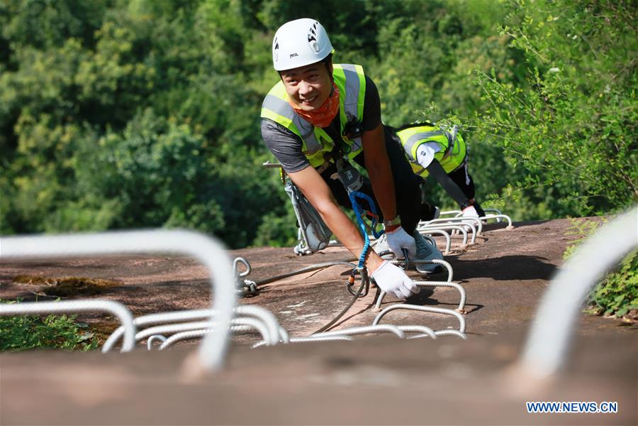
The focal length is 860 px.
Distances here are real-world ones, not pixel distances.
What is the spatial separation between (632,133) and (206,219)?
63.8 ft

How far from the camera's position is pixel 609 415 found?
191 cm

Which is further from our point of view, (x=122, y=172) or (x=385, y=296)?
(x=122, y=172)

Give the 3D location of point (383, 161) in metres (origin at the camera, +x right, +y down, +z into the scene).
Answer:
(0.37, -0.29, 4.88)

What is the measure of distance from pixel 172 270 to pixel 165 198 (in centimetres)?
1573

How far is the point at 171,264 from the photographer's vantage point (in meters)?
8.15

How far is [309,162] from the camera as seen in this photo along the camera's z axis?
186 inches

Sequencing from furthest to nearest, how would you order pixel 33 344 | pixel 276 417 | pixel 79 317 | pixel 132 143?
1. pixel 132 143
2. pixel 79 317
3. pixel 33 344
4. pixel 276 417

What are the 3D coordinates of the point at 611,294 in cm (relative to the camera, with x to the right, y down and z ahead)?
(138, 38, 403)

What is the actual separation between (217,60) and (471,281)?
2591 centimetres

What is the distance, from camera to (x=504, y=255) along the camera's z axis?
18.8 ft

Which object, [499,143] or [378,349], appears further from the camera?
[499,143]

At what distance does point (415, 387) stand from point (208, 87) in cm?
2628

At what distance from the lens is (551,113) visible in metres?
4.62

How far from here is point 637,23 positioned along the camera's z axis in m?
4.16

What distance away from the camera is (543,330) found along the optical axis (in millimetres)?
1842

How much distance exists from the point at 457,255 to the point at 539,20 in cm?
193

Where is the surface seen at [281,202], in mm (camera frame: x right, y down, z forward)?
(-1045, -289, 24031)

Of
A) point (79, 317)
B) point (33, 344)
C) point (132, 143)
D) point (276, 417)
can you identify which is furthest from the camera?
point (132, 143)

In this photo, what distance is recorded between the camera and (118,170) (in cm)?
2320

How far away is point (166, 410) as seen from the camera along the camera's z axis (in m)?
2.01

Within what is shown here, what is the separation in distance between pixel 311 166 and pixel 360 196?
46cm

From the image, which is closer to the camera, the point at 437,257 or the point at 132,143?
the point at 437,257
